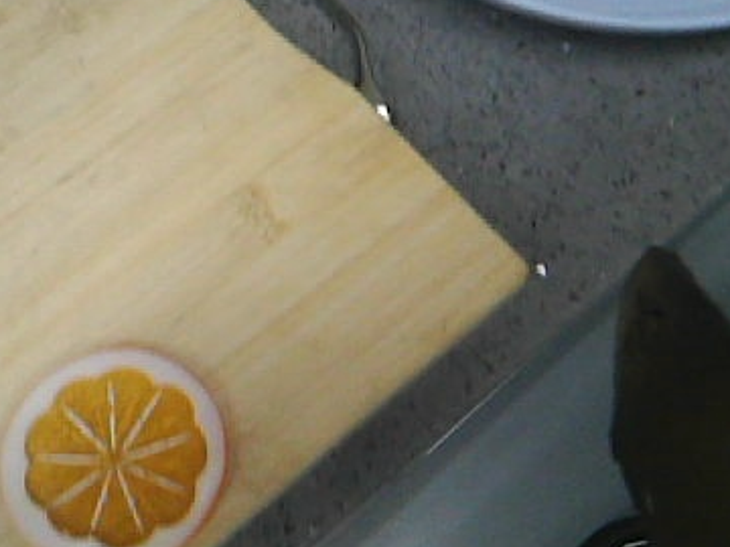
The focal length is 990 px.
the spot at pixel [21, 84] depth (from camera) = 29.6 cm.
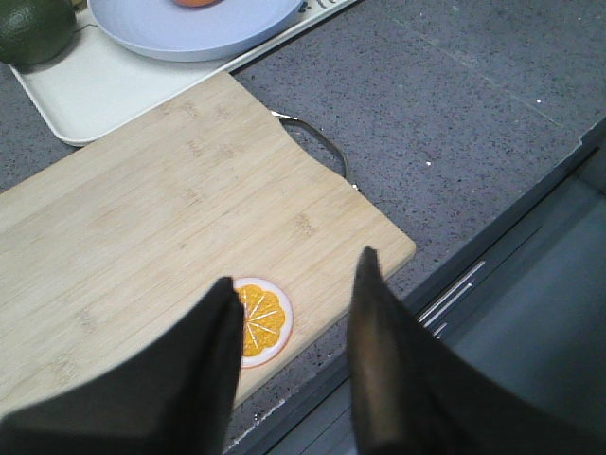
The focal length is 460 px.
the spot at pixel [225, 106] depth (from camera) = 39.8 cm.
